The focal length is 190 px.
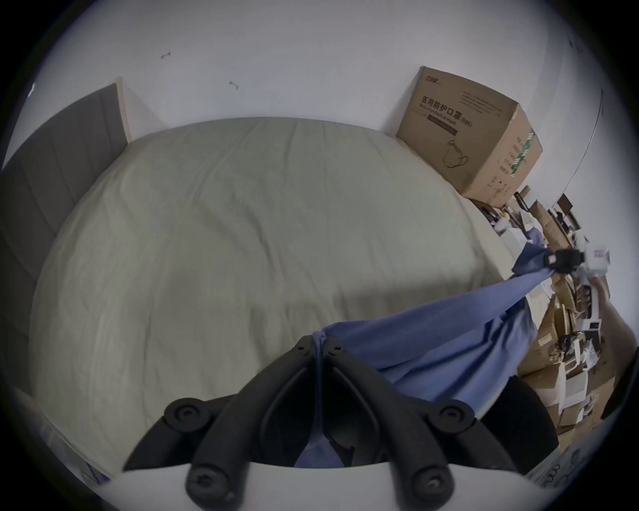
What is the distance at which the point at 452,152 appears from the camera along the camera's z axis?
626 millimetres

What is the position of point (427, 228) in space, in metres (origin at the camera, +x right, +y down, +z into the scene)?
(0.255, -0.066, 0.397)

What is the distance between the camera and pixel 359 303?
25.4 cm

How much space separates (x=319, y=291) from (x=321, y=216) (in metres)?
0.151

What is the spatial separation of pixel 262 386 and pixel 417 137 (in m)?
1.158

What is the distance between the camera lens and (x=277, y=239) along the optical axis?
0.958 ft

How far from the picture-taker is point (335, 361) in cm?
7.9

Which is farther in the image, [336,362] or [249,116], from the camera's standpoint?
[249,116]

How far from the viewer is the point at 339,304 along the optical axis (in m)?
0.247

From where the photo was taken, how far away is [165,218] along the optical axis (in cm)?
27.3

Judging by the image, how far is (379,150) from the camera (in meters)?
0.654

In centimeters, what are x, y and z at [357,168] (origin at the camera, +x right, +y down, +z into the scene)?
(10.7, -25.0, 49.7)

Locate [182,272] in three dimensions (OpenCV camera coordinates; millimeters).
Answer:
(-196, 24, 224)

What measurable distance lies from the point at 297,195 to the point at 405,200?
0.916 ft

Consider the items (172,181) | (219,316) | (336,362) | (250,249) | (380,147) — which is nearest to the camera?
(336,362)

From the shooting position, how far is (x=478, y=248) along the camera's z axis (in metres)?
0.416

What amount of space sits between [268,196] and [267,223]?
7.6 cm

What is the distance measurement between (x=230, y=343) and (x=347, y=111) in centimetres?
109.3

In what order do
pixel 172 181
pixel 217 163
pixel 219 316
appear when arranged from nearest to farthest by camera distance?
pixel 219 316
pixel 172 181
pixel 217 163

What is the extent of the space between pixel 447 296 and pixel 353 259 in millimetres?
194

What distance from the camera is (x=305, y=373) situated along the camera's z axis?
0.078m

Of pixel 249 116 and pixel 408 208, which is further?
pixel 249 116

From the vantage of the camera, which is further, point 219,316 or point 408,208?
point 408,208
